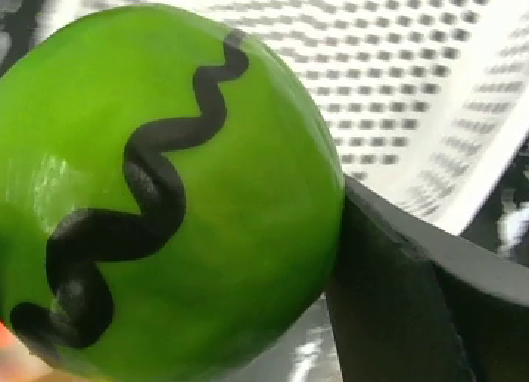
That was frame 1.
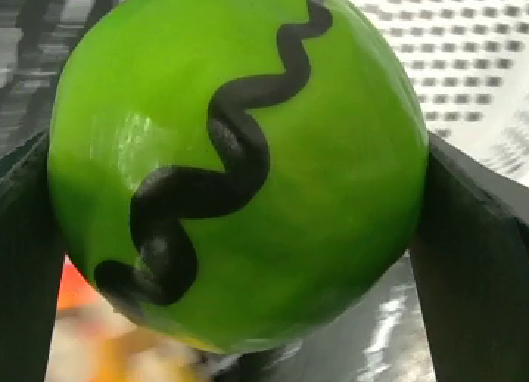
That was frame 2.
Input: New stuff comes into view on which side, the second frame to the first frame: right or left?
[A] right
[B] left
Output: A
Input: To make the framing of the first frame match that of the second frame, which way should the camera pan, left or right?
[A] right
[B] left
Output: B
